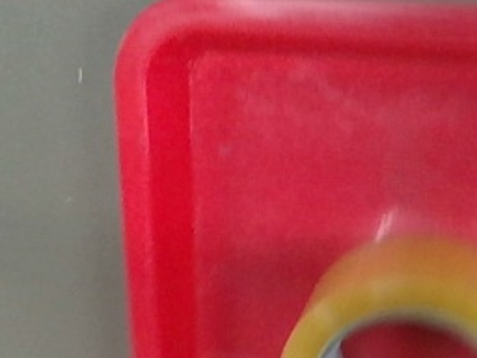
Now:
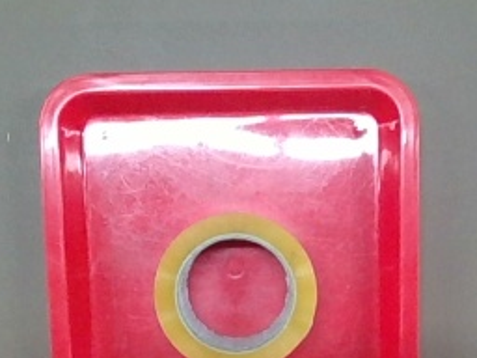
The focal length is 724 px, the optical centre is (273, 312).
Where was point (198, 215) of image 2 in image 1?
[367, 232]
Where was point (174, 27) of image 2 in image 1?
out of view
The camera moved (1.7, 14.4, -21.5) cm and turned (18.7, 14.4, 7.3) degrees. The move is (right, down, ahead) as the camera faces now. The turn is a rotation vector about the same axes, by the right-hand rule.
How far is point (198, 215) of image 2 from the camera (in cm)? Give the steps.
In image 1: (367, 232)
Lens distortion: small
Corrected for the turn = (367, 232) rotated by (-18.7, -14.4, -7.3) degrees = (187, 472)
Disparity in y = 472 - 215 = 257 px
Pixels from centre = 472 - 312 = 160 px
Depth = (focal length * move down - pixels from centre * move ahead) / disparity = (724 * 14.4 - 160 * (-21.5)) / 257 = (10425.6 - (-3440)) / 257 = 13865.6 / 257 = 54.0 cm
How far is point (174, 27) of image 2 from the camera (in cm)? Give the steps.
In image 1: out of view, so can't triangulate
Depth by eye: about 52.1 cm
